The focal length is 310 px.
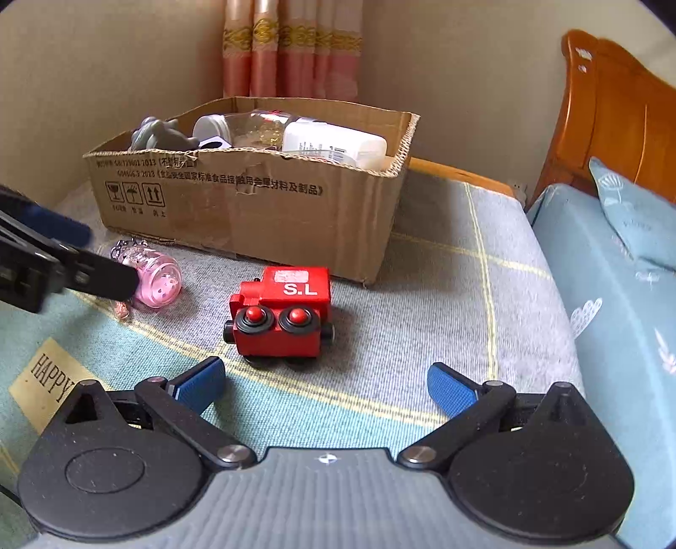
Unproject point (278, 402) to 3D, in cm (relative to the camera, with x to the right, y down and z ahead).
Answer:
(-2.4, 5.3, 14.1)

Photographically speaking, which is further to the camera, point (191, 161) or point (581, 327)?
point (581, 327)

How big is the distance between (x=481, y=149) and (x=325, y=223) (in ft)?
3.739

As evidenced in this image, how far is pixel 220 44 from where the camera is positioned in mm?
478

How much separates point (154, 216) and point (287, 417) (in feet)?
0.575

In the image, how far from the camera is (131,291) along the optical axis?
124 mm

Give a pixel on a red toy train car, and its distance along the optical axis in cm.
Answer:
(281,311), 15.2 cm

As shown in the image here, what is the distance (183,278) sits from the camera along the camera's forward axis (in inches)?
7.79

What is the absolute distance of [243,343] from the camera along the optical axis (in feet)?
0.474

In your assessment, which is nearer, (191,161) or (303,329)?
(303,329)

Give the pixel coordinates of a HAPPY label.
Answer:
(51, 380)

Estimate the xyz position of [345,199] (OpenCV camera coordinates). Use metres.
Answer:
(0.009, -0.047, 0.160)

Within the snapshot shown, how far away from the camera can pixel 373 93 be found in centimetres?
100.5

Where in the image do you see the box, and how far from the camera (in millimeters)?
[254,199], 175 millimeters

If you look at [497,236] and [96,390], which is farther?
[497,236]

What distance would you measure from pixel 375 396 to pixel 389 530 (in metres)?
0.111

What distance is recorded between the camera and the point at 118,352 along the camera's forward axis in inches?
5.91

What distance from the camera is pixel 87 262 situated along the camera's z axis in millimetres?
99

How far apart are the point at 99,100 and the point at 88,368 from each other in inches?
15.77

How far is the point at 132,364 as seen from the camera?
0.146m
